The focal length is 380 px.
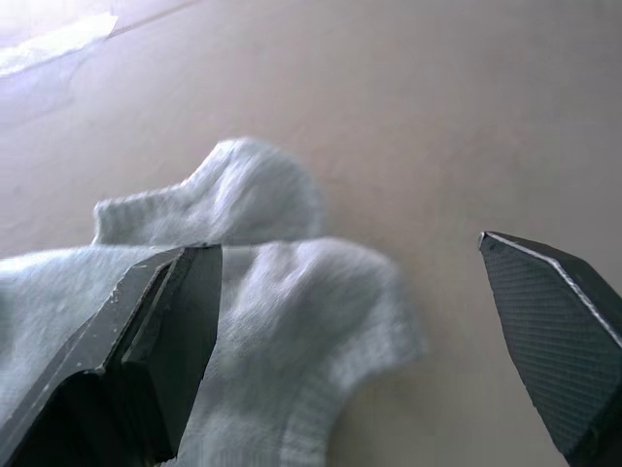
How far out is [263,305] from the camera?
11.7 cm

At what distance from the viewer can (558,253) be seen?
0.255 feet

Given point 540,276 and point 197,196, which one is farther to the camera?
point 197,196

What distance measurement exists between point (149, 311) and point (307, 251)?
72mm

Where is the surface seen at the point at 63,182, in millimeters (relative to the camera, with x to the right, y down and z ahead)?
(-116, -23, 177)

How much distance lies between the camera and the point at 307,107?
0.618 ft

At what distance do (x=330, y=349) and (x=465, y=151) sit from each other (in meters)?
0.11

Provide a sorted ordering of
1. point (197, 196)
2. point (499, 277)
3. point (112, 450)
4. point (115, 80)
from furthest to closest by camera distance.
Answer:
point (115, 80)
point (197, 196)
point (499, 277)
point (112, 450)

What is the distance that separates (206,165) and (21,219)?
0.277 ft

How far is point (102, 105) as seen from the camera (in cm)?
20.4

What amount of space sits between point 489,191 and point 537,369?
9.7 cm

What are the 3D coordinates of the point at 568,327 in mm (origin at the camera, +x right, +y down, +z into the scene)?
(45, 17, 67)

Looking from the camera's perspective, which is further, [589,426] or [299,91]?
[299,91]

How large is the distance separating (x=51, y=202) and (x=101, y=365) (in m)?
0.15

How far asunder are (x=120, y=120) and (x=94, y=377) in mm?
177

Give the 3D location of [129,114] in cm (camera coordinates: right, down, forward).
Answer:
(-9.5, -6.1, 19.9)

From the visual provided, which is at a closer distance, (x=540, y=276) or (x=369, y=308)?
(x=540, y=276)

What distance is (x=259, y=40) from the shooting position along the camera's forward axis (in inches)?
8.51

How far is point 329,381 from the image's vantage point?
0.366ft

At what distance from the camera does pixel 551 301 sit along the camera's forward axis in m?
0.07

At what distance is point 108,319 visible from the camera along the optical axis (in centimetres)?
6.2

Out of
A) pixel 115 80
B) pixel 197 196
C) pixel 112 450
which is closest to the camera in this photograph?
pixel 112 450

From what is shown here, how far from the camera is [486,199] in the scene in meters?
0.16
